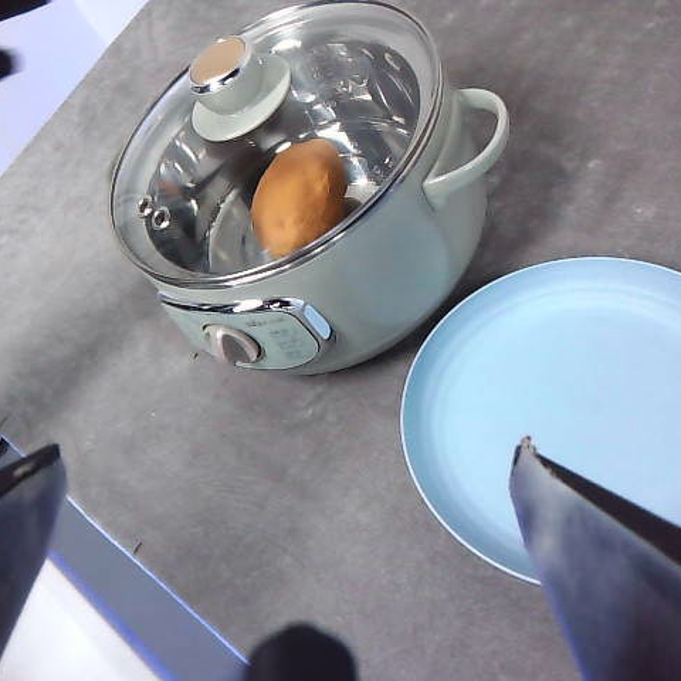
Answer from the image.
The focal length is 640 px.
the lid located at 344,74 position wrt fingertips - 3.9 cm to the right, 8.2 cm up, 38.1 cm forward
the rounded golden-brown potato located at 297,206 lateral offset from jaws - 0.5 cm to the right
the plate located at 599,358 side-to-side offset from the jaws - 18.6 cm to the right
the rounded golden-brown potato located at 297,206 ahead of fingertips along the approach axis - 31.8 cm
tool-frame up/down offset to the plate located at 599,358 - 7.9 cm down
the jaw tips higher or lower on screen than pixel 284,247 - lower
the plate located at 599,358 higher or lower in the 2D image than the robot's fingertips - higher
